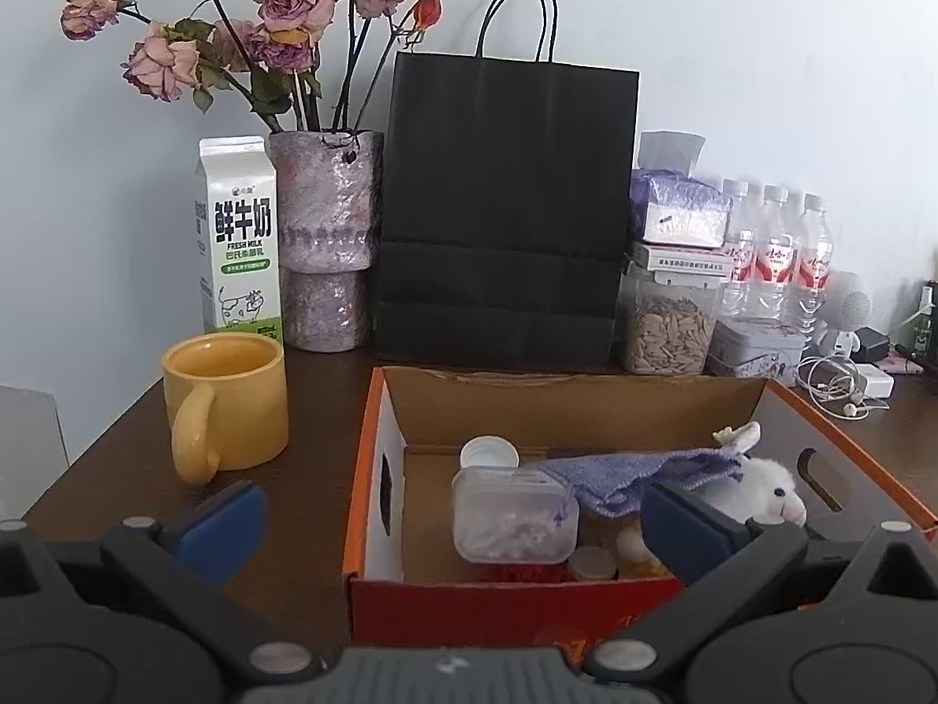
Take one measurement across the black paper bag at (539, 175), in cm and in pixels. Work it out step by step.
Real size ≈ 24.8 cm
Endpoints: (384, 163), (628, 183)
Size in pixels = √((628 - 384)² + (183 - 163)²) = 245 px
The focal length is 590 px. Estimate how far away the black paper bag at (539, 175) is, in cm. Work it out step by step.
Distance = focal length · real size / size in pixels = 590 · 24.8 / 245 = 59.7 cm
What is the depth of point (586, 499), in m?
0.281
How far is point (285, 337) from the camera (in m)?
0.645
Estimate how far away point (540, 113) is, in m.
0.557
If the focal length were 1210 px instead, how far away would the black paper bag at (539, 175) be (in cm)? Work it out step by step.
Distance = focal length · real size / size in pixels = 1210 · 24.8 / 245 = 122.5 cm
